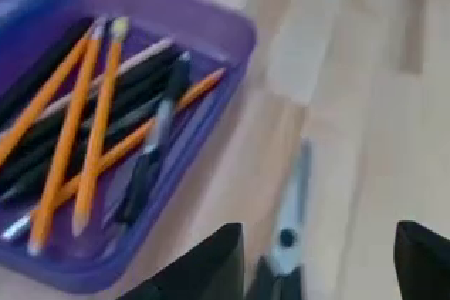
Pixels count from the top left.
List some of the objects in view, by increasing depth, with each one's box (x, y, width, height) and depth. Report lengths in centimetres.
- orange pencil: [28, 18, 77, 238], 22.9 cm
- black pen: [115, 51, 75, 176], 26.5 cm
- orange pencil: [1, 68, 223, 174], 31.6 cm
- orange pencil: [72, 17, 57, 219], 33.3 cm

